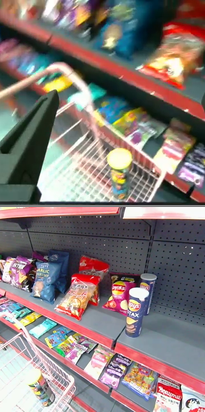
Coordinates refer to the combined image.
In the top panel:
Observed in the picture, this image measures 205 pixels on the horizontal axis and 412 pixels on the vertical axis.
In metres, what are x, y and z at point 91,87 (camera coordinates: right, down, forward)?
(-0.062, -0.098, 1.218)

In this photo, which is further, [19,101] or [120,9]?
[19,101]

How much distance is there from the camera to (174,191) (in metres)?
1.092

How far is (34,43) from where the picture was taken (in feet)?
5.113

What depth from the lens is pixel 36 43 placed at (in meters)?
1.541

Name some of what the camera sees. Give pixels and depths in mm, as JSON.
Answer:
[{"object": "can", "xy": [120, 171], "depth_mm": 538}]

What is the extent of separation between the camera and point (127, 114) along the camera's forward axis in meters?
1.059

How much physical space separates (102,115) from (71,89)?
30.6cm

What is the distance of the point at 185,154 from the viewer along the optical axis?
86.9 centimetres

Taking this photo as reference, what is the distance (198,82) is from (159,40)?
0.287m

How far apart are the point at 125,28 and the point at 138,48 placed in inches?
4.04

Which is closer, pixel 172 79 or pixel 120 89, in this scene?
pixel 172 79

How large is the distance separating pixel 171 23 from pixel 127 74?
295 mm

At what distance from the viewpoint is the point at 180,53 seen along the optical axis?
25.91 inches

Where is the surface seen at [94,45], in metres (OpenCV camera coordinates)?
(-0.031, -0.254, 0.848)

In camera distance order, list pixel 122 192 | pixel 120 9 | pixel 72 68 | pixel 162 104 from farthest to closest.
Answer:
pixel 72 68
pixel 162 104
pixel 120 9
pixel 122 192

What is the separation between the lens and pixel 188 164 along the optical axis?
0.841m

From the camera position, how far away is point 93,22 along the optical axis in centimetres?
91.1
